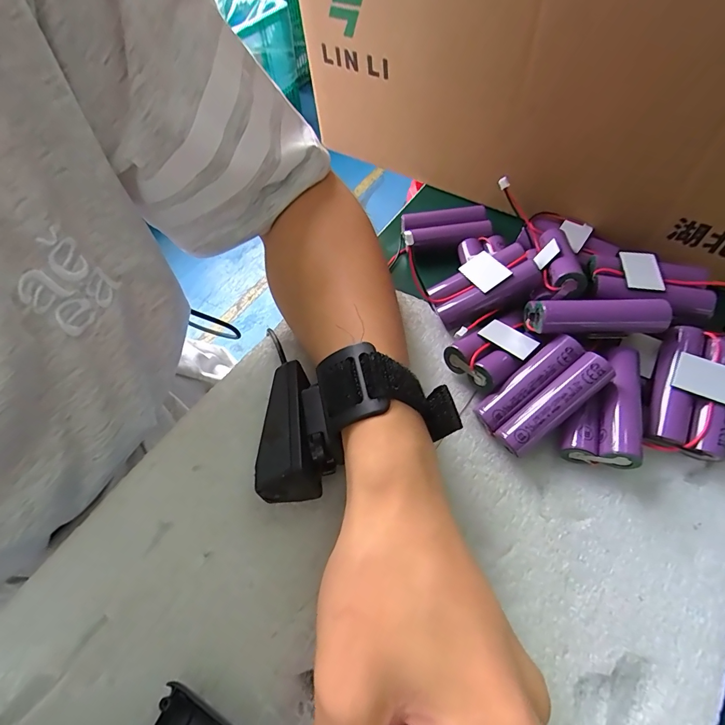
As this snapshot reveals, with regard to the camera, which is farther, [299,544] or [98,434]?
[98,434]

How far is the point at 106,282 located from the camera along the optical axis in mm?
219

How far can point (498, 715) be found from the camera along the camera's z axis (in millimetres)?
109

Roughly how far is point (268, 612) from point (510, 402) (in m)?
0.158

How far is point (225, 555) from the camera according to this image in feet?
0.645

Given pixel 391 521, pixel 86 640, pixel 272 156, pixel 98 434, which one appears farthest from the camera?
pixel 98 434

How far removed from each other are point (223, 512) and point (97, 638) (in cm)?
7.2

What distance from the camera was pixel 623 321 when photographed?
21.5cm

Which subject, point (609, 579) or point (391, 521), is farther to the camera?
point (609, 579)

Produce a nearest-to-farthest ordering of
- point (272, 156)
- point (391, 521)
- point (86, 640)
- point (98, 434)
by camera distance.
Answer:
point (391, 521) < point (86, 640) < point (272, 156) < point (98, 434)

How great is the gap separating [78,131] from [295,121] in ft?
0.407

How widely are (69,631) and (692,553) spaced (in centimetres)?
29.0

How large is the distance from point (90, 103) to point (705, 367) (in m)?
0.320

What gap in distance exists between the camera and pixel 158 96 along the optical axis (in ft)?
0.560

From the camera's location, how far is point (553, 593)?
18.3 centimetres

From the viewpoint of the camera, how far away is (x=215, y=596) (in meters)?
0.188

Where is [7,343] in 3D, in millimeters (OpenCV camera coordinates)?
(-156, -8, 174)

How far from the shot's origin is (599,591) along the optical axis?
18.2 cm

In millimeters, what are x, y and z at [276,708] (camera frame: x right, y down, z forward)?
(-37, 146, 168)

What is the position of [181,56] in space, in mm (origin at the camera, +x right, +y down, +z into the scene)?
(-83, -140, 181)

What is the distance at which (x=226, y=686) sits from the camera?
0.562 feet

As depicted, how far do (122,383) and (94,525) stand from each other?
0.263 ft

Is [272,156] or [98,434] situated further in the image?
[98,434]
